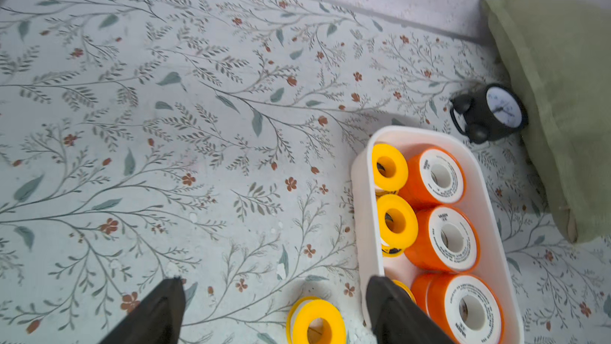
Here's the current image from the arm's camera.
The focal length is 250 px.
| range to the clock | 0.42 metres. |
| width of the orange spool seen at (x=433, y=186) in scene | 0.07 metres. |
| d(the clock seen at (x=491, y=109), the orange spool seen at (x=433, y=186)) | 0.22 metres. |
